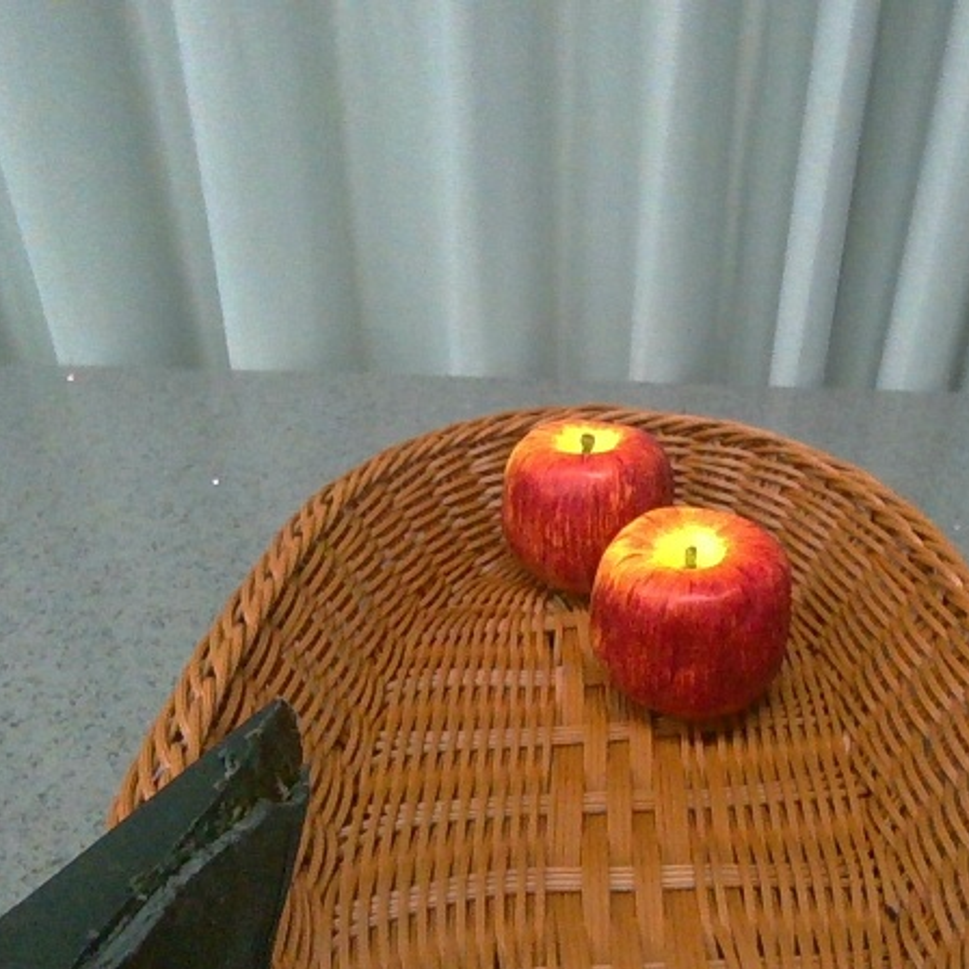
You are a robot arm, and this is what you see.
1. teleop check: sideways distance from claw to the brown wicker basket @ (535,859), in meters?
left: 0.019 meters
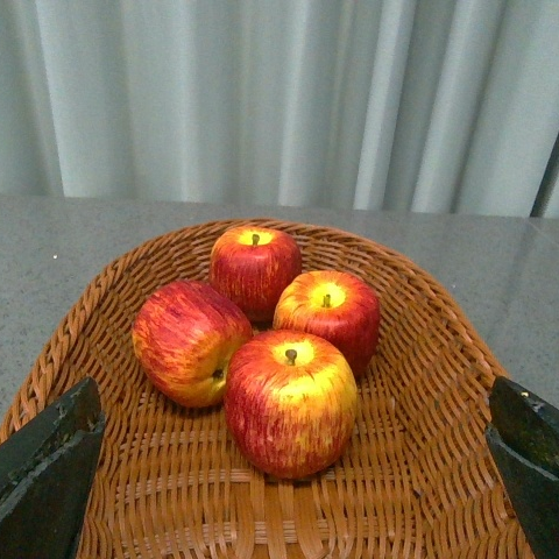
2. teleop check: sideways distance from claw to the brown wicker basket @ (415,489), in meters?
right: 0.080 meters
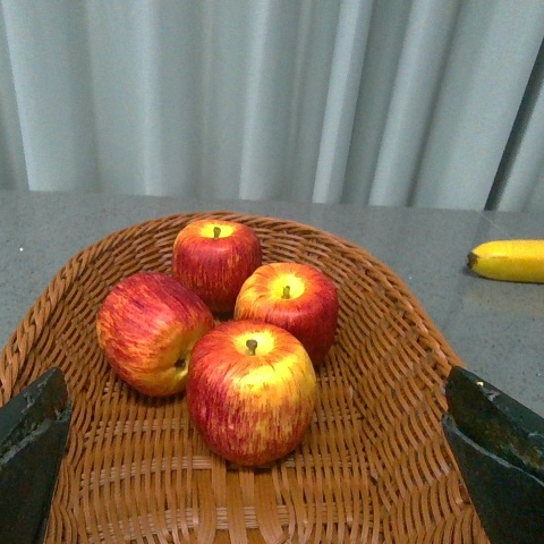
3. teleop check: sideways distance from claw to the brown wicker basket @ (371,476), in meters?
right: 0.079 meters
